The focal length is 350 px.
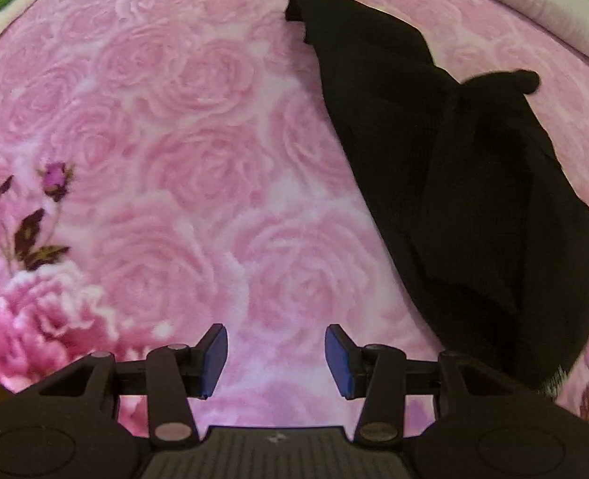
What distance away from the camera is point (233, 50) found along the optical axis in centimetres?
36.4

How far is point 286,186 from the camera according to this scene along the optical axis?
0.308 m

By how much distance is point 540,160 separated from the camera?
317 mm

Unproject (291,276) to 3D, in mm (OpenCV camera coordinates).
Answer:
(-3, 29, 281)

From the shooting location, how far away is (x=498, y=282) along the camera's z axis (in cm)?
26.0

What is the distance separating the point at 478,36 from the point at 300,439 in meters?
0.617

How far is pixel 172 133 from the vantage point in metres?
0.313

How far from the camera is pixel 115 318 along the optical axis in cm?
24.7

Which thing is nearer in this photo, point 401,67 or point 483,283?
point 483,283

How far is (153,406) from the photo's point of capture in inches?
2.62

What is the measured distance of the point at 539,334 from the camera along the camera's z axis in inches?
9.86

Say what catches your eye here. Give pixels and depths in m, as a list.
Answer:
- crumpled black garment (462,182): 0.263 m
- pink rose blanket (169,143): 0.308 m

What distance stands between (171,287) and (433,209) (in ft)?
0.716

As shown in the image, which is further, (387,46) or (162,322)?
(387,46)

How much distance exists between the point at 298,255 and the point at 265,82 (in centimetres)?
19.5

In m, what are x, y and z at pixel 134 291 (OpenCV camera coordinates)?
(-0.127, 0.041, 0.257)

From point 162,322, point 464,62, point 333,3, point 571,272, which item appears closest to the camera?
point 162,322

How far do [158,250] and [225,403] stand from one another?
0.436 ft
